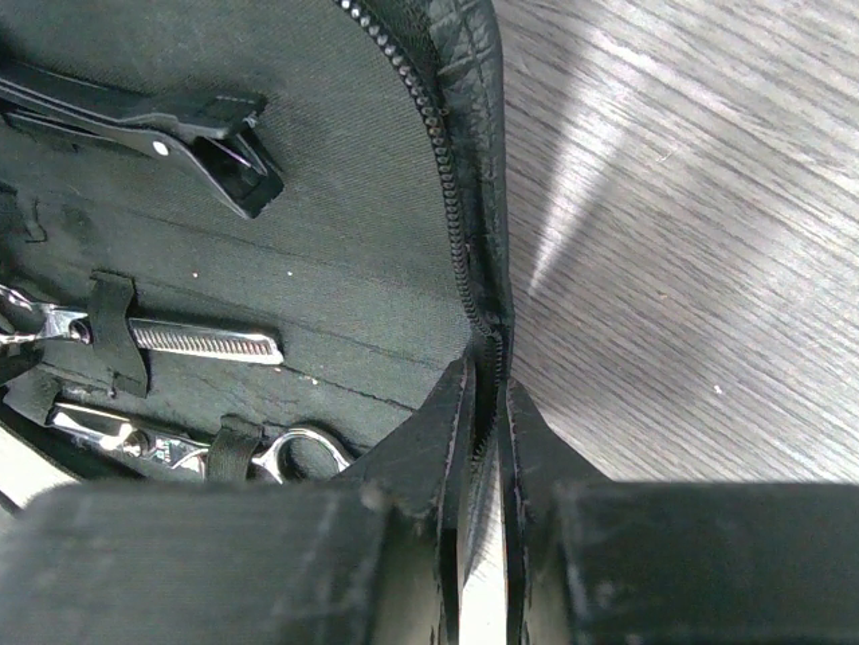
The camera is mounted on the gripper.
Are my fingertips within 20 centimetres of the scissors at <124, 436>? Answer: Yes
